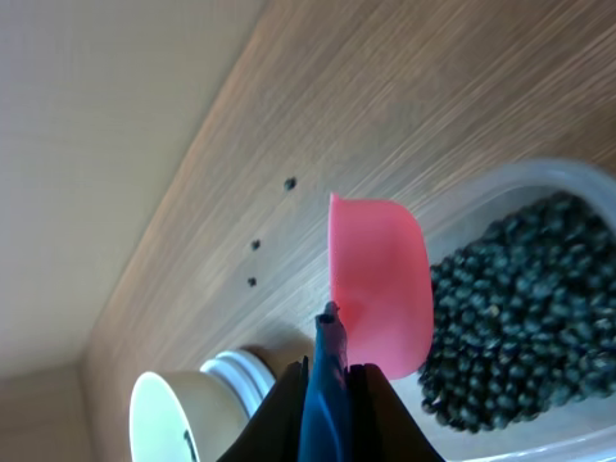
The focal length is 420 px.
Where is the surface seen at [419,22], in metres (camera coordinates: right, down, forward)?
(0.074, -0.140, 0.272)

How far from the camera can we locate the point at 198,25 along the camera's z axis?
39.7 cm

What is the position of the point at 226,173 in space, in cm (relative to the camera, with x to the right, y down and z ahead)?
(-8.9, -6.3, 46.8)

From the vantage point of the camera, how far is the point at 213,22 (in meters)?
0.401

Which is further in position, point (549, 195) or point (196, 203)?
point (196, 203)

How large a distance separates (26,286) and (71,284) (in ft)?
0.207

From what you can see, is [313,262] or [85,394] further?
[85,394]

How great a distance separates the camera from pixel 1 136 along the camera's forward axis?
42.8 cm

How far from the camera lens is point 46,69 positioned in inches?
15.06

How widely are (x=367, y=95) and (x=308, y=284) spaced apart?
6.60 inches

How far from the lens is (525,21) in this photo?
221mm

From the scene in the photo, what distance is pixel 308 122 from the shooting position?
1.184 feet

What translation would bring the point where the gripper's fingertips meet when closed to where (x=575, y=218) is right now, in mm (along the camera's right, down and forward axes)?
(111, -40, 79)

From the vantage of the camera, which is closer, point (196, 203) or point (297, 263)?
point (297, 263)

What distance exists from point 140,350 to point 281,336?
1.336 ft

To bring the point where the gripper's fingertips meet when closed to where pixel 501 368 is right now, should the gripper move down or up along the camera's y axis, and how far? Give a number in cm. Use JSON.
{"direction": "down", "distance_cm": 3.6}

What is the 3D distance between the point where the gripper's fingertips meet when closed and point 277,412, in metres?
0.029

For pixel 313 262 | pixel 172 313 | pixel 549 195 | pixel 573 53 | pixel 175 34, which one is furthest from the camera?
pixel 172 313

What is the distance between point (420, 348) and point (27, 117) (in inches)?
17.46

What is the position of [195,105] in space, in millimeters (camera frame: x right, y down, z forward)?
(-129, -145, 489)

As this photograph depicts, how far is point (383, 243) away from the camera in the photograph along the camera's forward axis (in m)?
0.143

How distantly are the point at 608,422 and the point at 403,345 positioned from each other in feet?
0.311

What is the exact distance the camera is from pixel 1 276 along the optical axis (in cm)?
63.4

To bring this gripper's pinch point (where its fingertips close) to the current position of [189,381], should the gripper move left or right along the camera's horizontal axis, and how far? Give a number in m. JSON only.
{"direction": "left", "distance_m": 0.112}

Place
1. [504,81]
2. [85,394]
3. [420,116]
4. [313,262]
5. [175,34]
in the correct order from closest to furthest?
[504,81]
[420,116]
[313,262]
[175,34]
[85,394]

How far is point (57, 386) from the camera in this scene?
1.015m

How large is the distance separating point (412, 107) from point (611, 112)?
0.119 meters
